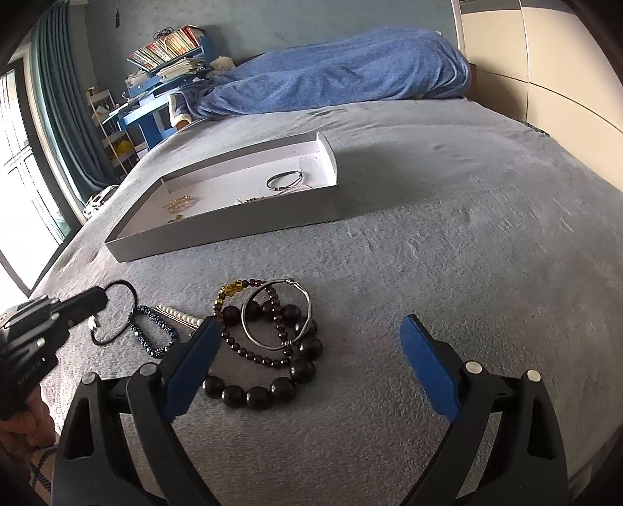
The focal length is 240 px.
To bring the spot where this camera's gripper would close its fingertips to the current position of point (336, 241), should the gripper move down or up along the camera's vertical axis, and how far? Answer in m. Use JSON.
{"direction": "up", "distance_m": 0.048}

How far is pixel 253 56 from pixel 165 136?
3.195 feet

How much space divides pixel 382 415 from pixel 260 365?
0.248 ft

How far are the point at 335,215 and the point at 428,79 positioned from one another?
2.913ft

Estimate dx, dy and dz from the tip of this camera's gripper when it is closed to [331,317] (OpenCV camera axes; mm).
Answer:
(14, 2, 19)

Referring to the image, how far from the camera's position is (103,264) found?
0.839 ft

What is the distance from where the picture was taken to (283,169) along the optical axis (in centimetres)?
32.7

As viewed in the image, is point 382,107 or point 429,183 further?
point 382,107

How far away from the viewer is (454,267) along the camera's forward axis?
0.154 meters

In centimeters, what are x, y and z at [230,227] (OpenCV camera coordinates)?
(-7.3, -2.7, 21.7)

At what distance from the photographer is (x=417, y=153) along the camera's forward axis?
31.4 centimetres

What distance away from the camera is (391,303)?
0.478 ft

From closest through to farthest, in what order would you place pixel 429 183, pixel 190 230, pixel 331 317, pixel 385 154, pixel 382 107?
pixel 331 317 < pixel 190 230 < pixel 429 183 < pixel 385 154 < pixel 382 107

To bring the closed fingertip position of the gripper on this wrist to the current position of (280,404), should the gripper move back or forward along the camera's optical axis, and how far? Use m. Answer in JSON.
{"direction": "back", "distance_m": 0.019}

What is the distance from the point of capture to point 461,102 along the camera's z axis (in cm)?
64.0

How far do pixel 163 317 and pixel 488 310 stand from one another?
9.57 inches

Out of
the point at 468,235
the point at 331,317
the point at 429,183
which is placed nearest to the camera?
the point at 331,317

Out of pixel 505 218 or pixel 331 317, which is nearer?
pixel 331 317

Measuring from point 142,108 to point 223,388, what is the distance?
1.825 m

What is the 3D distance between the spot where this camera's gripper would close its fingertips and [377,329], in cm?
4.1

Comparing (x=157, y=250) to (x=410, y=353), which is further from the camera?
(x=157, y=250)

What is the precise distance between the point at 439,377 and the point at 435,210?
182mm

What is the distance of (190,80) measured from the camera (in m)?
1.025

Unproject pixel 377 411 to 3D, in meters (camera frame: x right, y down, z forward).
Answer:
(0.035, 0.078, 0.099)

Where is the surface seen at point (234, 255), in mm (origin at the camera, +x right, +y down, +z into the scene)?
(-67, 0, 211)

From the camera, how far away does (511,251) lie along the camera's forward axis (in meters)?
0.149

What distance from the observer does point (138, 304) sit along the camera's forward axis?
186 millimetres
